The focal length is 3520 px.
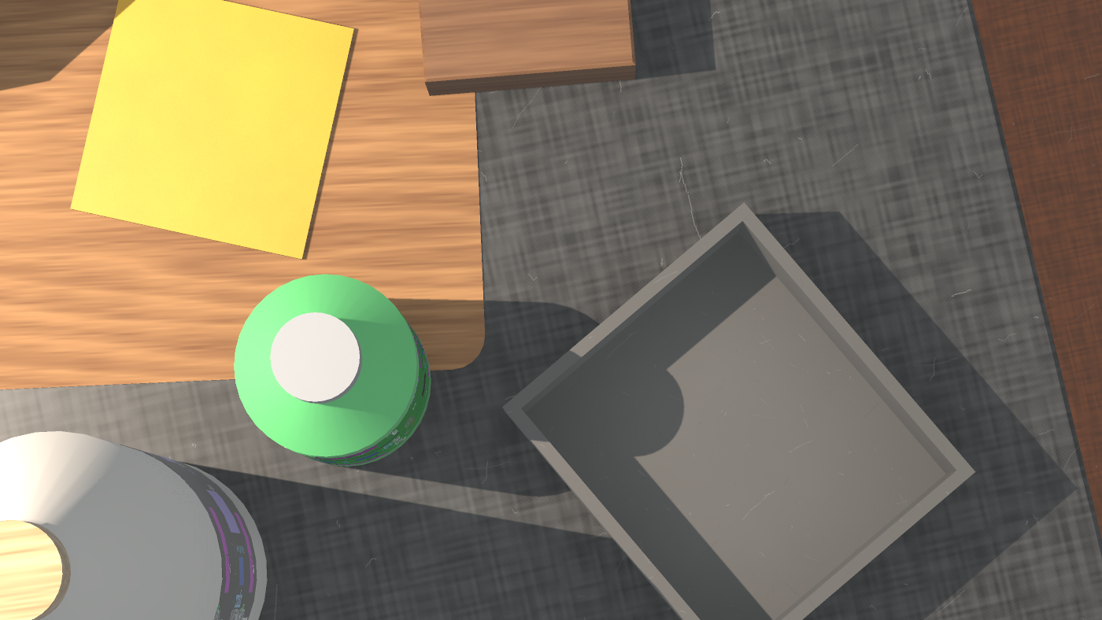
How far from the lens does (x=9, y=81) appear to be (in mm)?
1336

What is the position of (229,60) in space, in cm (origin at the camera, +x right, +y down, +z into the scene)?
(-12.2, -9.4, 133.2)

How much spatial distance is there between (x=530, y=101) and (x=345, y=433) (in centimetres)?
18.1

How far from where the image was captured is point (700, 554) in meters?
1.315

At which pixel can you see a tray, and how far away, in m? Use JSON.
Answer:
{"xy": [737, 433], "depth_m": 1.319}

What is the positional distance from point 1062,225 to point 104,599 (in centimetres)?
114.7

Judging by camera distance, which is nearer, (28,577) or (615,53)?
(28,577)

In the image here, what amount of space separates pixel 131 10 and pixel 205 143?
0.058 meters

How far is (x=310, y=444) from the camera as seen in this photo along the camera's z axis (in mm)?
1218

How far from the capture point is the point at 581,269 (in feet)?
4.356

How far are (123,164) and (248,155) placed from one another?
0.047 m

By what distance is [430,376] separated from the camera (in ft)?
4.332

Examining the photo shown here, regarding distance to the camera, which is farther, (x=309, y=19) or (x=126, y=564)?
(x=309, y=19)

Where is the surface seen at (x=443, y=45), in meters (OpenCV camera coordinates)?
(-0.039, -0.097, 1.295)

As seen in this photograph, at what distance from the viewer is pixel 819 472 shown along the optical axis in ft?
4.321

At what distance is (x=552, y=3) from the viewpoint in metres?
1.296

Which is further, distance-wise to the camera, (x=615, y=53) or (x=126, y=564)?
(x=615, y=53)

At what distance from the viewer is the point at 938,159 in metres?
1.329
